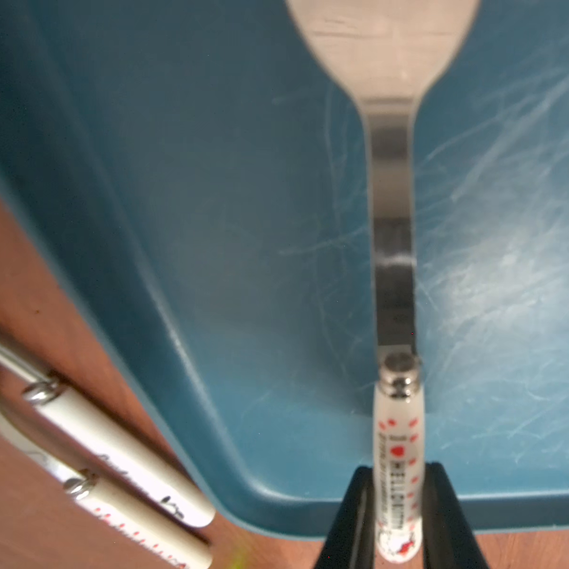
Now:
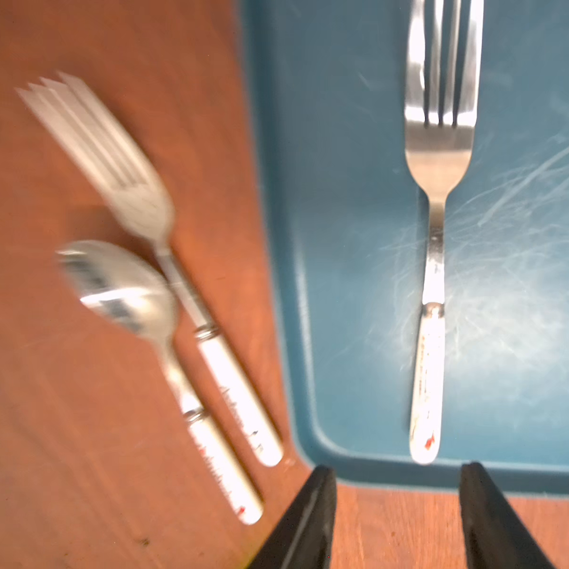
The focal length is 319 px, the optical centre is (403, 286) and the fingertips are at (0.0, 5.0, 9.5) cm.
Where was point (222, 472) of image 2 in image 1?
[143, 536]
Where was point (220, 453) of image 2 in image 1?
[130, 521]
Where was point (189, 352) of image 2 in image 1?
[30, 416]
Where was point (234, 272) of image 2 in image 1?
[53, 302]
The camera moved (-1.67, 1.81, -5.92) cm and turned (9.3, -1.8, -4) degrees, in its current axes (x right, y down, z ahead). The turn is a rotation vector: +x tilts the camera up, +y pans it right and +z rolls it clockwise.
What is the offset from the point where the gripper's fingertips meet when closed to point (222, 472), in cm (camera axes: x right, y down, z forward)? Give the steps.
Match in image 1: (143, 536)
Lens distortion: small
Corrected for the turn = (143, 536) rotated by (-9.3, 1.8, 4) degrees = (101, 601)
Shift in y = 601 - 472 = 129 px
Pixels from centre = 601 - 286 = 315 px
Depth = (focal length · move down - pixels from centre · move ahead) / shift = (319 · 1.81 - 315 · (-5.92)) / 129 = (577.39 - (-1864.8)) / 129 = 2442.19 / 129 = 18.9 cm
Right of the camera ≈ -10.8 cm
Down from the camera ≈ 10.3 cm
From the fingertips = (right, down, depth) - fingertips = (-10.8, 10.3, 18.9) - (0.0, 5.0, 9.5) = (-10.8, 5.3, 9.4) cm
If I closed now, would that point be between the fingertips? no
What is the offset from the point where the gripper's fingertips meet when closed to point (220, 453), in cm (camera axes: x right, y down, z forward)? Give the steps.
Match in image 1: (130, 521)
Lens distortion: small
Corrected for the turn = (130, 521) rotated by (-9.3, 1.8, 4) degrees = (91, 580)
Shift in x = 91 - 220 = -129 px
Pixels from centre = 91 - 403 = -312 px
Depth = (focal length · move right - pixels from centre · move ahead) / shift = (319 · (-1.67) - (-312) · (-5.92)) / (-129) = (-532.73 - 1847.04) / (-129) = -2379.77 / (-129) = 18.4 cm
Right of the camera ≈ -10.6 cm
Down from the camera ≈ 9.1 cm
From the fingertips = (right, down, depth) - fingertips = (-10.6, 9.1, 18.4) - (0.0, 5.0, 9.5) = (-10.6, 4.1, 8.9) cm
If I closed now, would that point be between the fingertips? no
